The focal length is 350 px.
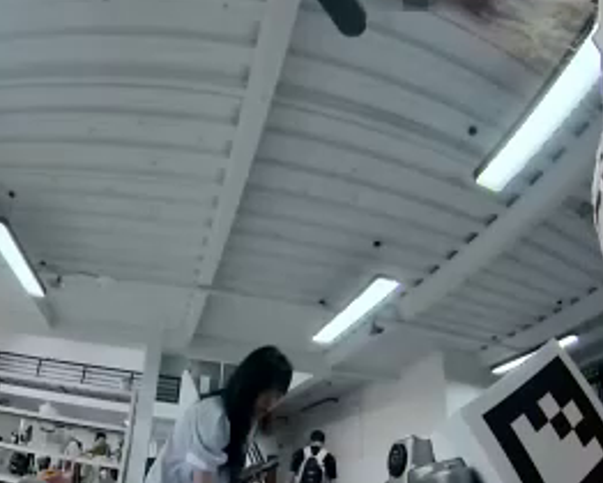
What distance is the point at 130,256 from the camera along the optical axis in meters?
3.001

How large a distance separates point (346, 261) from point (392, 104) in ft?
4.996

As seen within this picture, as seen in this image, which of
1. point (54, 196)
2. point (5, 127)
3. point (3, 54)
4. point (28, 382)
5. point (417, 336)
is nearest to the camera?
point (3, 54)

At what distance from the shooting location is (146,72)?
1779 mm

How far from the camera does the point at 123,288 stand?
11.122ft

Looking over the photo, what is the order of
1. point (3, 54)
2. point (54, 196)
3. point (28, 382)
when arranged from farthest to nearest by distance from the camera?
point (28, 382) > point (54, 196) > point (3, 54)

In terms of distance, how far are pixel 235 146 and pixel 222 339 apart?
3.076 m

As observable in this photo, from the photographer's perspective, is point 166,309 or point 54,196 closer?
point 54,196

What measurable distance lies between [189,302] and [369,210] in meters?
2.096

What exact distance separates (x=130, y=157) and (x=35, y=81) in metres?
0.768

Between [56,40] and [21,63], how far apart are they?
25.7cm

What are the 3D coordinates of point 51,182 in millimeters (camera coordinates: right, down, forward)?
(-1740, -550, 2174)

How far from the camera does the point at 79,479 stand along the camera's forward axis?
2.606m

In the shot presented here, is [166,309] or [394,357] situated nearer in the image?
[166,309]

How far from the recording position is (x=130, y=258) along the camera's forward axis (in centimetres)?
303.5

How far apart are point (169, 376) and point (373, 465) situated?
10.879ft

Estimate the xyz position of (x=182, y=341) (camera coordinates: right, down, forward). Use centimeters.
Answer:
(-147.0, 126.8, 422.9)

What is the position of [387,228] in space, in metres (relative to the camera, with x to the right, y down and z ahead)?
(0.685, -0.109, 3.049)

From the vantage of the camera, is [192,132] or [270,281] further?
[270,281]

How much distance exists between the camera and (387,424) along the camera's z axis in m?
4.907

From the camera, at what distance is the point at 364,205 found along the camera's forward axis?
2.825 m

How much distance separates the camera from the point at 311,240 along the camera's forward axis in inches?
121.83

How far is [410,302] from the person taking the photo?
3.779m
